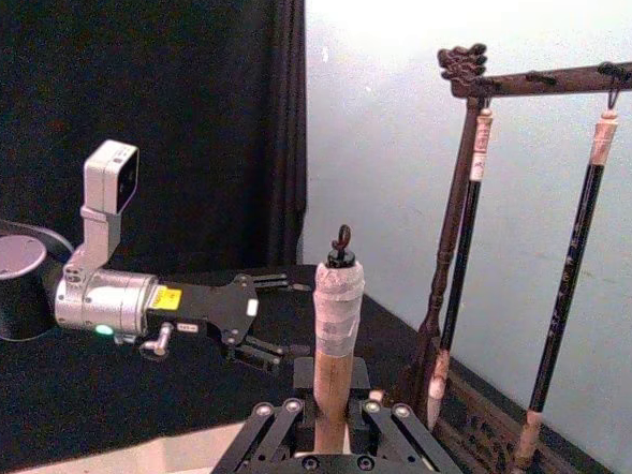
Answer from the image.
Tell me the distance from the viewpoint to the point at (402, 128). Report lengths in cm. Approx. 67.0 centimetres.
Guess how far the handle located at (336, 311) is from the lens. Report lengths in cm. Approx. 11.8 centimetres.
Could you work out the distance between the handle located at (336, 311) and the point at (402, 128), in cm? Approx. 60.0 centimetres.
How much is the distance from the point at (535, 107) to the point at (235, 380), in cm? Approx. 45.8 centimetres.
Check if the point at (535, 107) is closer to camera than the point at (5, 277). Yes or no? No.
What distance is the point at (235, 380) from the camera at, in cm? Approx. 50.1 centimetres.
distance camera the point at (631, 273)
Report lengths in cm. Approx. 38.2 centimetres.
